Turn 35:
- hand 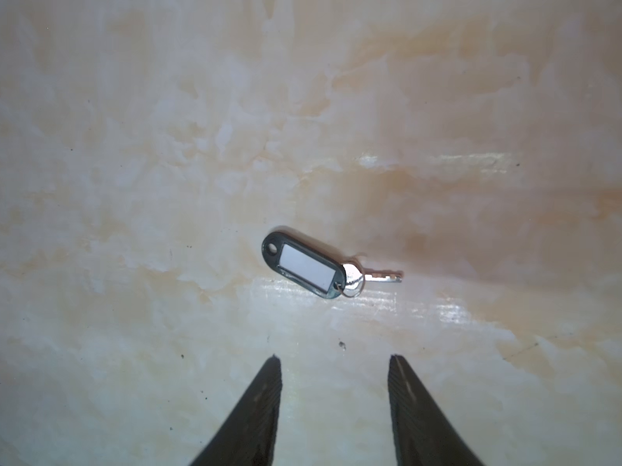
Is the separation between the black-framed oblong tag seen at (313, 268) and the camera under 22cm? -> Yes
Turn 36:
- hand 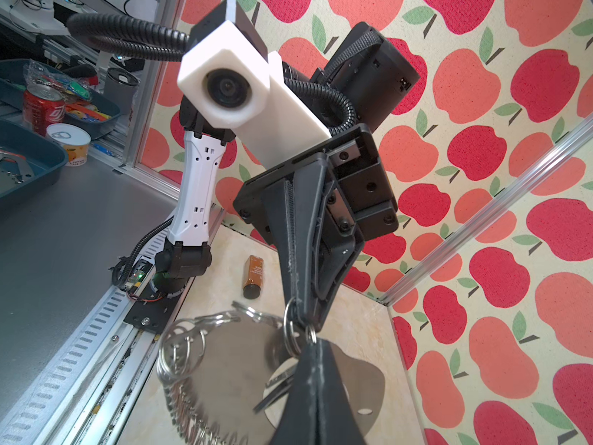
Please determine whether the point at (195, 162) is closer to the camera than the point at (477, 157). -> Yes
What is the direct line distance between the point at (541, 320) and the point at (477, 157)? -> Close to 43.5cm.
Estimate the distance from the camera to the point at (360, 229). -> That's 17.1cm.
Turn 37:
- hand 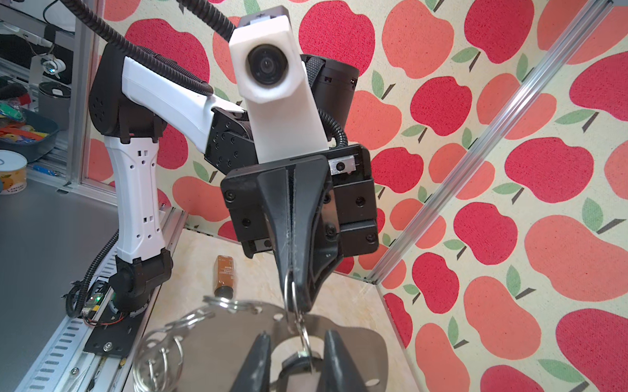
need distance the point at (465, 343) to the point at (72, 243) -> Somewhere around 97.7cm.
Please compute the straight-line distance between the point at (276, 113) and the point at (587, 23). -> 93.7cm or so.
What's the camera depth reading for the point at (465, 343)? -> 72.0cm.
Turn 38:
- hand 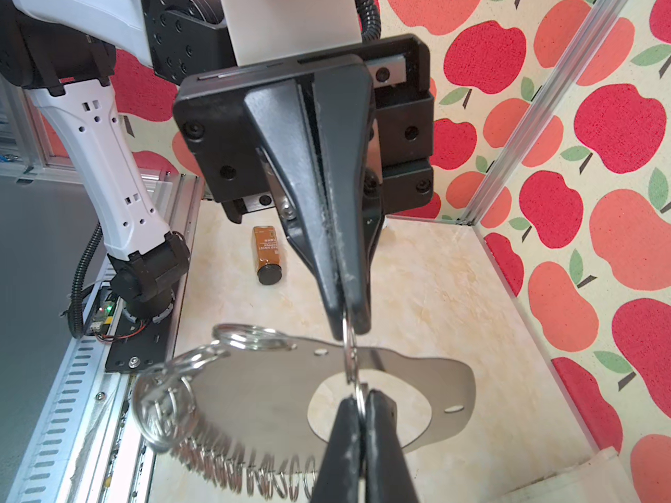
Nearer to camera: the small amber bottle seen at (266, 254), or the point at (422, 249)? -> The small amber bottle seen at (266, 254) is closer.
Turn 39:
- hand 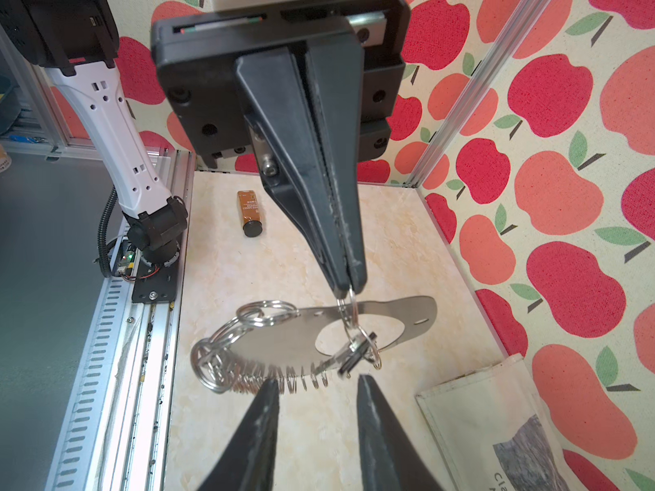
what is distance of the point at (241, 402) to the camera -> The depth is 45.9cm.
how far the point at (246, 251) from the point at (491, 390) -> roughly 53.3cm
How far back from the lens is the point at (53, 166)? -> Looks like 58.8cm.
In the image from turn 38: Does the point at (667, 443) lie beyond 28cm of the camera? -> Yes
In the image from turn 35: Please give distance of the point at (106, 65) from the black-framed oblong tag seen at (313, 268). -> Roughly 14.9cm.
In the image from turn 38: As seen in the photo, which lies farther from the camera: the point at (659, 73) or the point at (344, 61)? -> The point at (659, 73) lies farther out.
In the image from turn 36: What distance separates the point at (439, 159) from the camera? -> Approximately 71.1cm.
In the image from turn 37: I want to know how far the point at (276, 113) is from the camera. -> 16.5cm or so.
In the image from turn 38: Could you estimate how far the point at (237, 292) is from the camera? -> It's about 64.8cm away.
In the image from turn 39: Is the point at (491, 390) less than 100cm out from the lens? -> Yes
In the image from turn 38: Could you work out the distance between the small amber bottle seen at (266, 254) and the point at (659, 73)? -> Roughly 77.0cm in a straight line.
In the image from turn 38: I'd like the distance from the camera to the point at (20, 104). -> The camera is 63.3cm from the point at (20, 104).
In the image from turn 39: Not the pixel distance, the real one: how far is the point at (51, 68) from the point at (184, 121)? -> My estimate is 33.6cm.
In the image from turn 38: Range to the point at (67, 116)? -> It's 36.8cm away.
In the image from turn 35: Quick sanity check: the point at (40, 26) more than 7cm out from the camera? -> Yes
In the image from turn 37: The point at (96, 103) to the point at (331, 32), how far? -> Straight line: 50.0cm.
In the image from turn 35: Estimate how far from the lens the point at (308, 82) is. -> It's roughly 11.5cm from the lens.
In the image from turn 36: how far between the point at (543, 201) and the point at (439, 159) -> roughly 32.1cm
